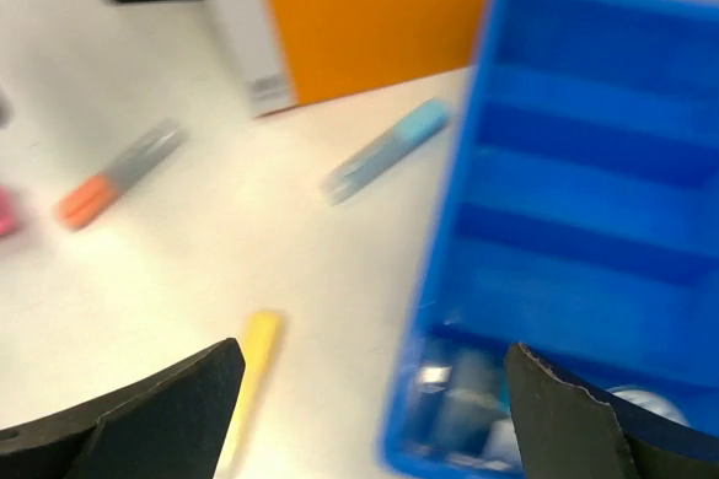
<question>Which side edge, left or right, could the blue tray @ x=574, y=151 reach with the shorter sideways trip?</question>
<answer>Right</answer>
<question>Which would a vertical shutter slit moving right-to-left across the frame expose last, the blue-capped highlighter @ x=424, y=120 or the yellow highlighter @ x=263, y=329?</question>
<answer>The yellow highlighter</answer>
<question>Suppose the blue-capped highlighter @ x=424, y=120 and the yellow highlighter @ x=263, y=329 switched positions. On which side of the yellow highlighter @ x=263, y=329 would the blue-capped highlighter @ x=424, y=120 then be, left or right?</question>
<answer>Left</answer>
